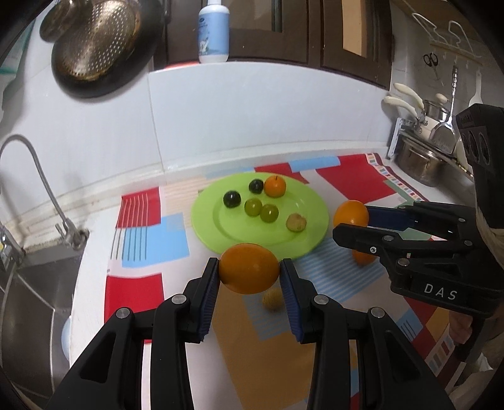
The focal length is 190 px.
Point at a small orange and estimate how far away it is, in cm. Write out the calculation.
Location: (275, 185)
Edge pixels: (264, 186), (286, 186)
Size in pixels = 286 - 264 = 22 px
True size ≈ 3.9 cm
Depth = focal length * true size / size in pixels = 190 * 3.9 / 22 = 33.7 cm
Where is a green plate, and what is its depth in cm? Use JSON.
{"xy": [221, 226], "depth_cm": 29.1}
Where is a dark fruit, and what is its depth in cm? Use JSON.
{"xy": [231, 200], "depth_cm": 31.6}
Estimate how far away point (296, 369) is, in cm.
14.1
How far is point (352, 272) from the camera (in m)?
0.228
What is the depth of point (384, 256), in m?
0.096
